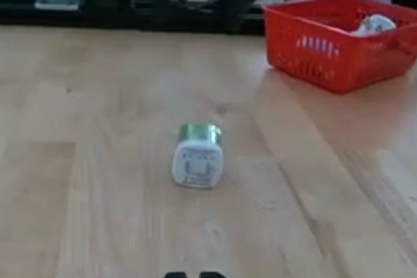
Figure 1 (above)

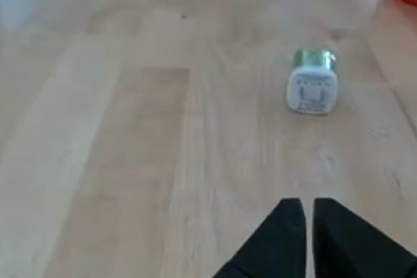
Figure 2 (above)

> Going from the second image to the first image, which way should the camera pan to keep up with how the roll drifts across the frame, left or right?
Left
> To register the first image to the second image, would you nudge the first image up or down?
Up
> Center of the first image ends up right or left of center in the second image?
Right
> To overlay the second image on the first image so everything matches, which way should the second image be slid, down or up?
Down
